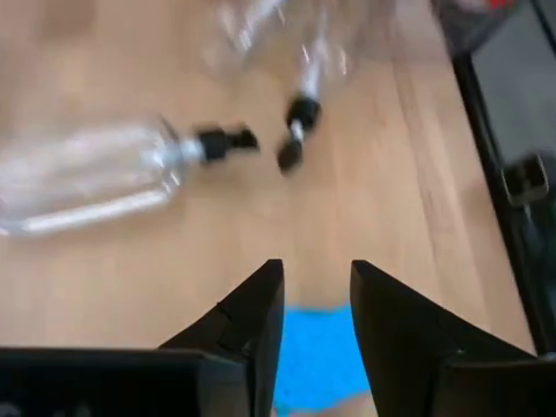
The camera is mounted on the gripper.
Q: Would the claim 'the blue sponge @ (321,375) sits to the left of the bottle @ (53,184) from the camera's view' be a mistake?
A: Yes
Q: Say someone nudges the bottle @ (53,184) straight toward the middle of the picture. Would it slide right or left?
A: Right
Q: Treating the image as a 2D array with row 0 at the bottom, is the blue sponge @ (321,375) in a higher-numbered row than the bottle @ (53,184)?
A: No
